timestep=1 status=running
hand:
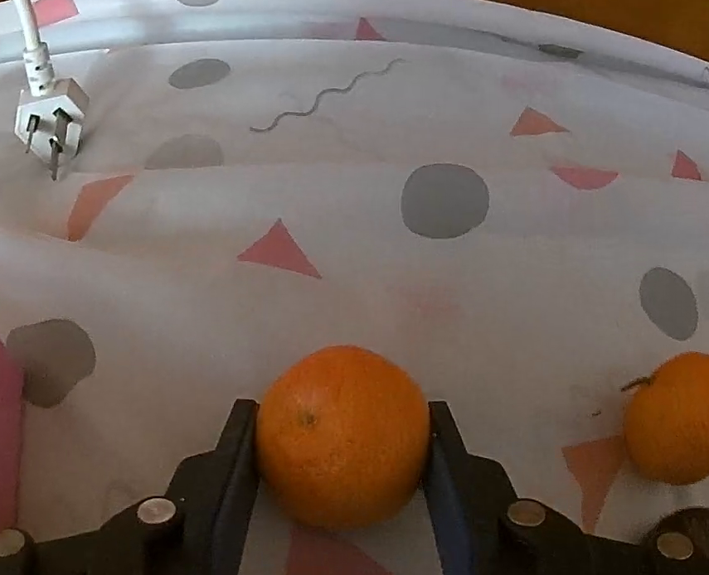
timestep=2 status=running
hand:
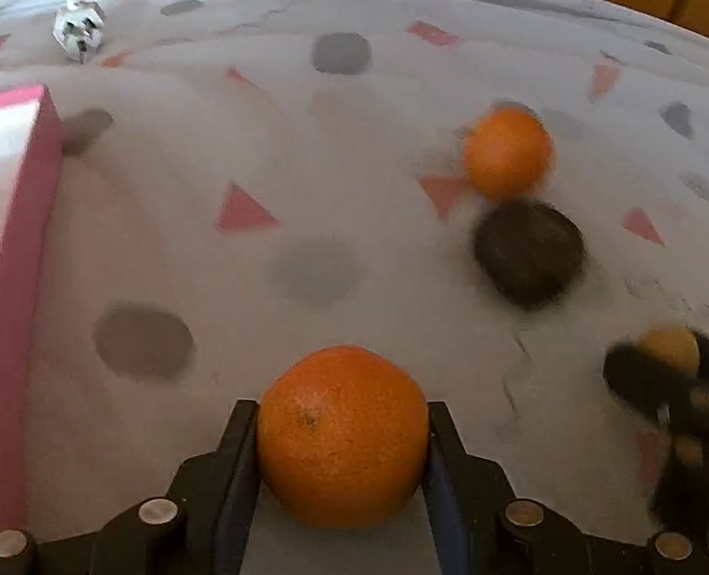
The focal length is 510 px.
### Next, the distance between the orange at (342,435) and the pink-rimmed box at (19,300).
Estimated: 10.3 cm.

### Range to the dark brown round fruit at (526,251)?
Maybe 16.2 cm.

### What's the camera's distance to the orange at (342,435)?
9.7 cm, roughly.

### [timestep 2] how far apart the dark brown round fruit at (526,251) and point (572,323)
I get 3.3 cm.

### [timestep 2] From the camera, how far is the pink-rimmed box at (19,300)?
About 12.6 cm from the camera.

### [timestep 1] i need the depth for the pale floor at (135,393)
The camera is 12.2 cm from the pale floor at (135,393).

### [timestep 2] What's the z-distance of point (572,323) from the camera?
Point (572,323) sits about 16.9 cm away.

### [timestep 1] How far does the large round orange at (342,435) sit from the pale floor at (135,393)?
I get 6.1 cm.

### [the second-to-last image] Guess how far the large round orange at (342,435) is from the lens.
9.5 cm from the camera.

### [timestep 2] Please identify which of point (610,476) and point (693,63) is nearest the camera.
Closer: point (610,476)

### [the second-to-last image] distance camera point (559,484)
Maybe 12.6 cm.

